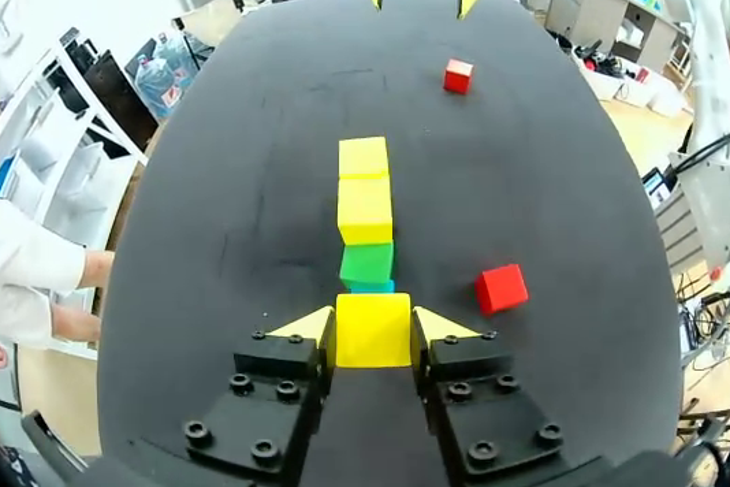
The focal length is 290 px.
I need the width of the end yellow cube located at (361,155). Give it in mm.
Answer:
29 mm
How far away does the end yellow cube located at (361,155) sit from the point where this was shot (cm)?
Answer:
18.1 cm
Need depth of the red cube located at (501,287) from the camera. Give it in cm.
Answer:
18.9 cm
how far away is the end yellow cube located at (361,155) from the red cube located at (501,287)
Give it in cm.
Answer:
13.7 cm
